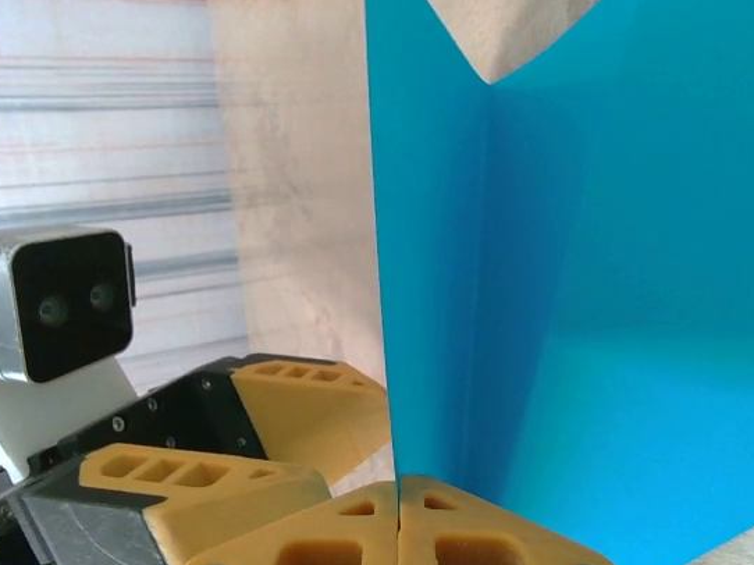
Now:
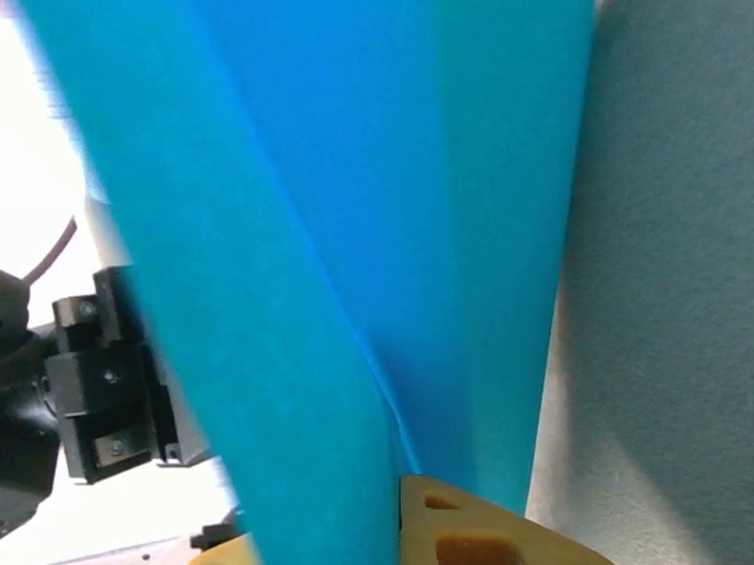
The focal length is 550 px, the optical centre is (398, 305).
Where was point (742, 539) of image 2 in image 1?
out of view
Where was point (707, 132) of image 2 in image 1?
out of view
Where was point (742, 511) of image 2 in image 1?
out of view
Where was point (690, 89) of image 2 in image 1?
out of view
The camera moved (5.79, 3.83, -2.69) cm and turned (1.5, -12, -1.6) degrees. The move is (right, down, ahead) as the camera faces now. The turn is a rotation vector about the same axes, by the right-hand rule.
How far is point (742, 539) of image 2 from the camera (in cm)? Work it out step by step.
In image 1: out of view, so can't triangulate
Depth by eye ≈ 7.3 cm
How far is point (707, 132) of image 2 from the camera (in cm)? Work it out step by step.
In image 1: out of view, so can't triangulate
Depth by eye ≈ 7.0 cm
